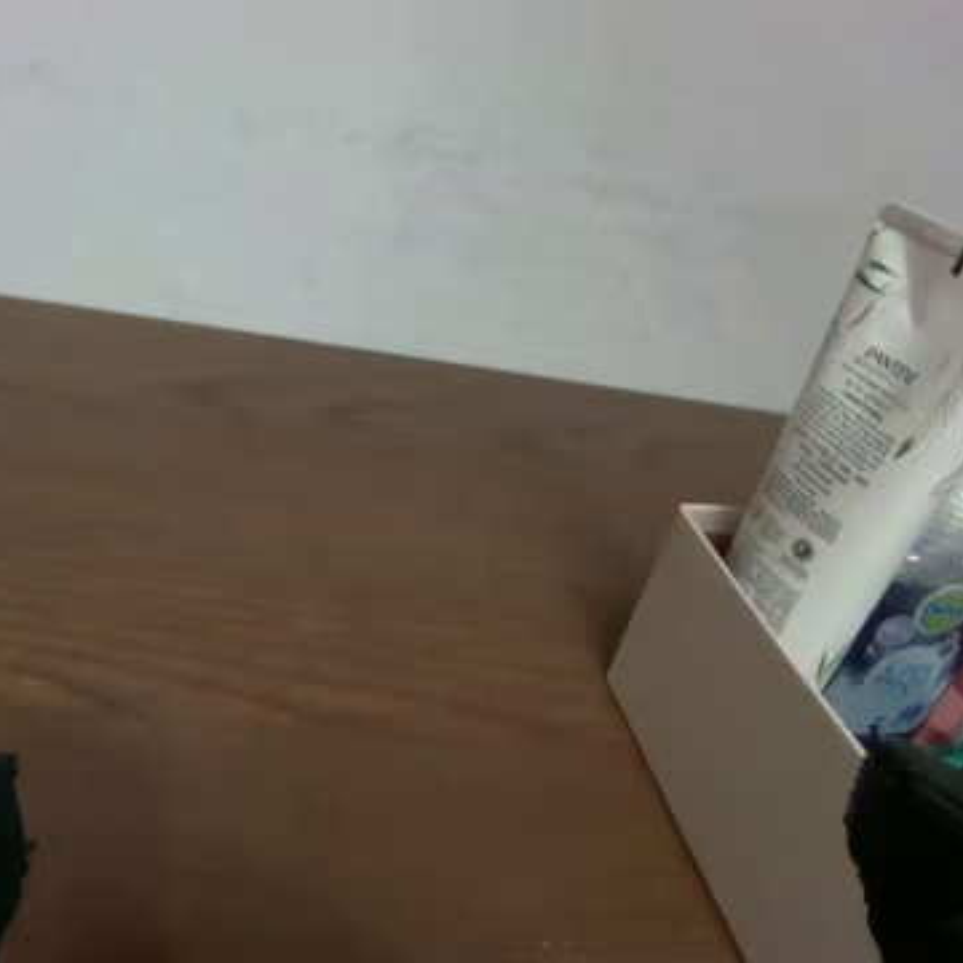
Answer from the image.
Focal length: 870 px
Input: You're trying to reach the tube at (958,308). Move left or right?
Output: Easy: right.
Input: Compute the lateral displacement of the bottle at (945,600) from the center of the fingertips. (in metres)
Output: From here, 0.192 m to the right.
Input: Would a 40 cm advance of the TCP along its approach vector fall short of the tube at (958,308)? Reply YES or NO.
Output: NO
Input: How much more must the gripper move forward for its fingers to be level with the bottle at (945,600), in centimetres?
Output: 19.3 cm more.
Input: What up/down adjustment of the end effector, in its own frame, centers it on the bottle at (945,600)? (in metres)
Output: The gripper should go 0.104 m down.
